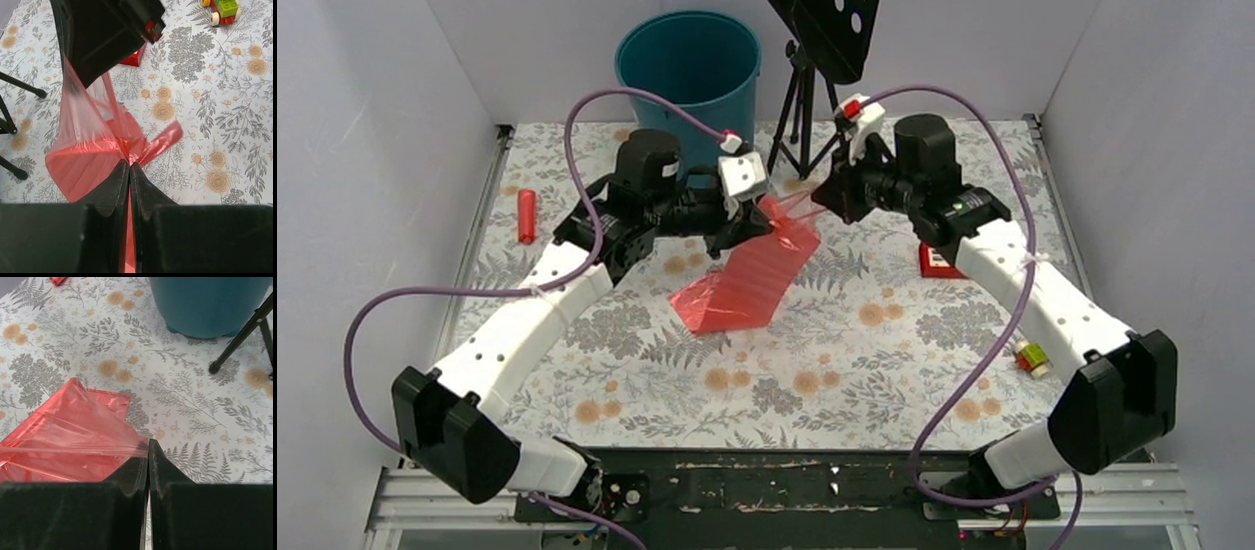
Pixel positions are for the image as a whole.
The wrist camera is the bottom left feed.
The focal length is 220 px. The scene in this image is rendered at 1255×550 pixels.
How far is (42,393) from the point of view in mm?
484

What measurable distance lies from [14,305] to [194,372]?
0.49m

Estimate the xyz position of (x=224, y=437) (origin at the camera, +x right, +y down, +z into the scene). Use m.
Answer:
(0.153, 0.041, 0.375)

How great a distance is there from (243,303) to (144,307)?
22.9 cm

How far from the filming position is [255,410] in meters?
0.38

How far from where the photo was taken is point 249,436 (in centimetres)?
36.6

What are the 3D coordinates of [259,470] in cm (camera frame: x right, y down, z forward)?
(19.9, 9.3, 34.8)

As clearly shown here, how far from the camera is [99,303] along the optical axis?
52.7 cm

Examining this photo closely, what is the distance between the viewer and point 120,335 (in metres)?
0.49

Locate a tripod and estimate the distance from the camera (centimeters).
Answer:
[265, 328], 28.8 centimeters

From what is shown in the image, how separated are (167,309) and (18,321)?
0.39m

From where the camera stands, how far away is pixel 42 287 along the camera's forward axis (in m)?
0.58

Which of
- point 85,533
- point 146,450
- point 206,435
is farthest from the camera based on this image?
point 206,435

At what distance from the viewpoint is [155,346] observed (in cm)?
45.9

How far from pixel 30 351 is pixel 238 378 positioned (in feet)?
1.49

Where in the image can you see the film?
(65, 436)

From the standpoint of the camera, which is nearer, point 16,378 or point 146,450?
point 146,450

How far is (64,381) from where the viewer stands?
482mm

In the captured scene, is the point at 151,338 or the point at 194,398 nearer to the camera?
the point at 194,398
